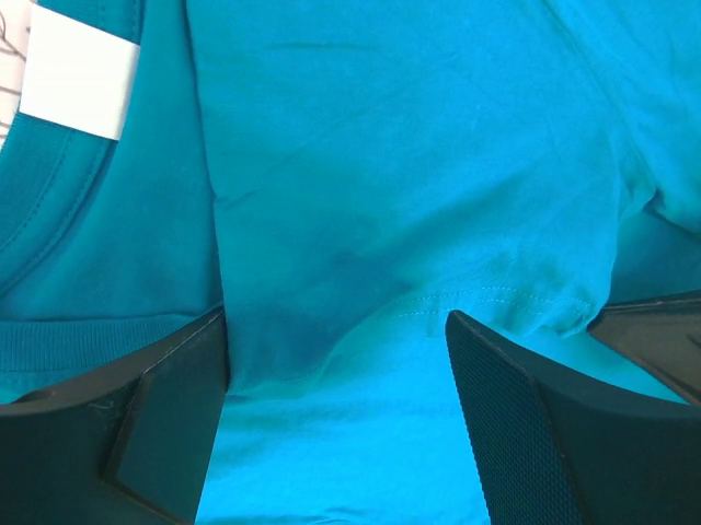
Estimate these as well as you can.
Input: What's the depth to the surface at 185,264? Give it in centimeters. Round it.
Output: Its depth is about 14 centimetres.
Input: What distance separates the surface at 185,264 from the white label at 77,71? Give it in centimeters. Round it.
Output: Around 6 centimetres.
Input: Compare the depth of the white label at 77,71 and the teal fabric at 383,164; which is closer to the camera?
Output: That's the white label.
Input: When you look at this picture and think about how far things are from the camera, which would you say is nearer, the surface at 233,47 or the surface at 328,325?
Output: The surface at 233,47 is nearer.
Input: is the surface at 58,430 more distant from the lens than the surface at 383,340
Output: No.
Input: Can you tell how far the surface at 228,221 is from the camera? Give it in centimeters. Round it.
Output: About 14 centimetres.
